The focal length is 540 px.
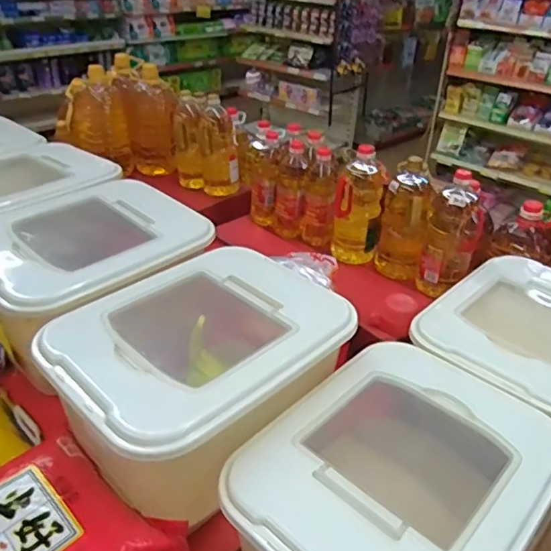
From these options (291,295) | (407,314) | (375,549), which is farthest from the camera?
(407,314)

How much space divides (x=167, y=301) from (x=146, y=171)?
1.028m

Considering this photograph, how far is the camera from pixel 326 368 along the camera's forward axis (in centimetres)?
90.4

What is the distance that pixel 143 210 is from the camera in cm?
116.8

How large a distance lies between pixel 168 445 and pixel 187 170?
120.3 centimetres

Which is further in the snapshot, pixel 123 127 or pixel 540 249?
pixel 123 127

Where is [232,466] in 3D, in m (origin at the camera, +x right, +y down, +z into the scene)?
(-0.058, 0.255, 0.726)

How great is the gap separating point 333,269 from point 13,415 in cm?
70.3

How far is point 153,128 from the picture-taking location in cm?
171.2

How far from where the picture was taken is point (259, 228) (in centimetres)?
151.0

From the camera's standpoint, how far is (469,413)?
0.815 metres

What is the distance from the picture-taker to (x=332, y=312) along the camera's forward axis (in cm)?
88.4

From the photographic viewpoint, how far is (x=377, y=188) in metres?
1.245

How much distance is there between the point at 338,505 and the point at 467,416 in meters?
0.258

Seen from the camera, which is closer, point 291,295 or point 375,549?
point 375,549

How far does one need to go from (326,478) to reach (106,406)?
30.2 centimetres

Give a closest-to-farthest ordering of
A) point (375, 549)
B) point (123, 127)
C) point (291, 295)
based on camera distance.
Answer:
point (375, 549)
point (291, 295)
point (123, 127)

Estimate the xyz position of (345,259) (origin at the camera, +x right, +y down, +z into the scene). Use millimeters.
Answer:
(179, -43, 1365)

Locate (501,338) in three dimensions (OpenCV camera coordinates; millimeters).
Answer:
(417, 115, 992)

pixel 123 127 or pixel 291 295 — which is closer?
pixel 291 295

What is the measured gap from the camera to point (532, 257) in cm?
129.9

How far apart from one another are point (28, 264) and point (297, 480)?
640 millimetres

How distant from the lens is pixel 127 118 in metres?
1.650
